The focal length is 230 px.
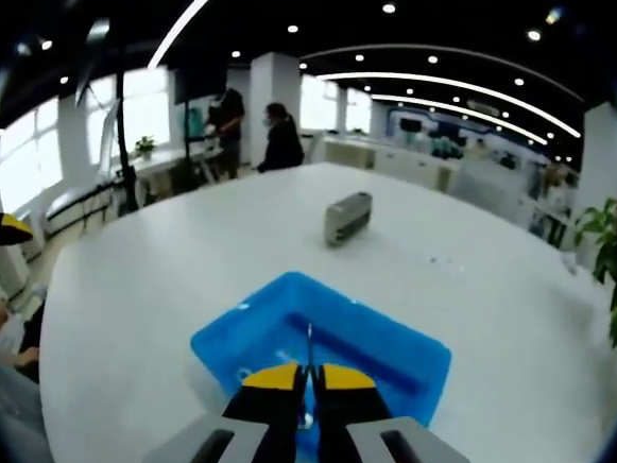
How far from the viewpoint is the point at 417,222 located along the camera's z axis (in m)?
0.48

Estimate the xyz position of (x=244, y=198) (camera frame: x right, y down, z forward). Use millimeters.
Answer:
(-168, -90, 577)

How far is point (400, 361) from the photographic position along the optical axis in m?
0.16

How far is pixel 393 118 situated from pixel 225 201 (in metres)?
5.67

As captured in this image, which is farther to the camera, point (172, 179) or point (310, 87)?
point (310, 87)

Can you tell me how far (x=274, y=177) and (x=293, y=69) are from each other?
3264 millimetres

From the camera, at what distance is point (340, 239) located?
14.07 inches

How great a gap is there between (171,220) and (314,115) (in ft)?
15.64

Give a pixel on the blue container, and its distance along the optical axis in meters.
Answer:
[272, 332], 0.205 meters

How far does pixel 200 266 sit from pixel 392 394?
29.6 centimetres

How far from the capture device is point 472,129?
340.7 cm

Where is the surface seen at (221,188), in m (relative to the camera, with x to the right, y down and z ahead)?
(-0.272, -0.139, 0.666)

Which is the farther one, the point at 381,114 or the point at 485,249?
the point at 381,114

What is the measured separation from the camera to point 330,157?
3044mm

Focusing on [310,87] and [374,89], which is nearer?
[310,87]

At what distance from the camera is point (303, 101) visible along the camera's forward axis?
163.22 inches

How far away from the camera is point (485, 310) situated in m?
0.23

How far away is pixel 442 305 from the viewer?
0.25 m
